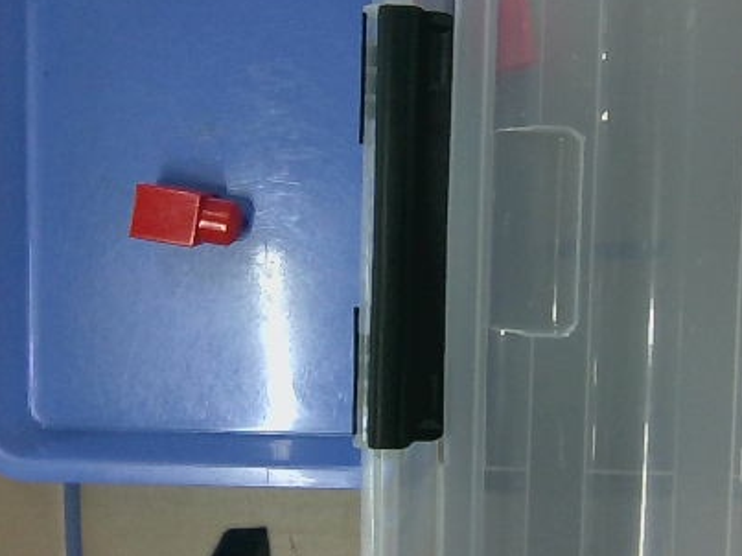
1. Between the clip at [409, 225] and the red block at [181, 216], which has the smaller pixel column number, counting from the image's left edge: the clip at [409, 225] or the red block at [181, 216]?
the red block
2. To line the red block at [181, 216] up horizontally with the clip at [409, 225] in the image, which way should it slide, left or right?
right
